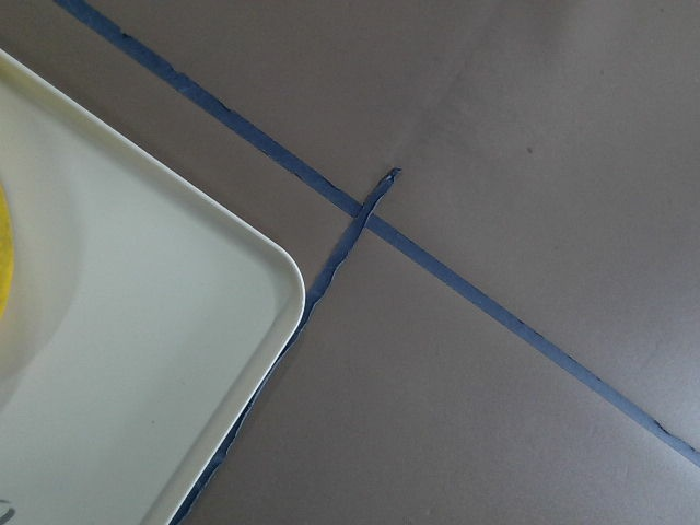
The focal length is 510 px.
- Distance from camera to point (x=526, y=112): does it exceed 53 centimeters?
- No.
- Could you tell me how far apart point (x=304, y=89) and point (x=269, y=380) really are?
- About 17.4 centimeters.
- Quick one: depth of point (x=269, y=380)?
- About 29.6 centimeters.
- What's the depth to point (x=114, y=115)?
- About 27.0 centimeters.
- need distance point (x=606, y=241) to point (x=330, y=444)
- About 25.1 centimeters.
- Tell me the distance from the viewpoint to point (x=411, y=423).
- About 32.6 centimeters.
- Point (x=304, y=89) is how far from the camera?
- About 30.5 centimeters.
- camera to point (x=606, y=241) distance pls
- About 38.2 centimeters.
